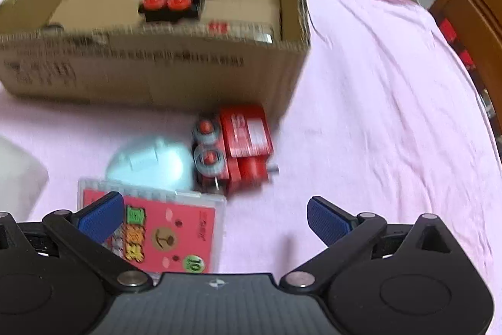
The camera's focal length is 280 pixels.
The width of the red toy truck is 1.9 inches.
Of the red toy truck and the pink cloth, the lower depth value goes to the red toy truck.
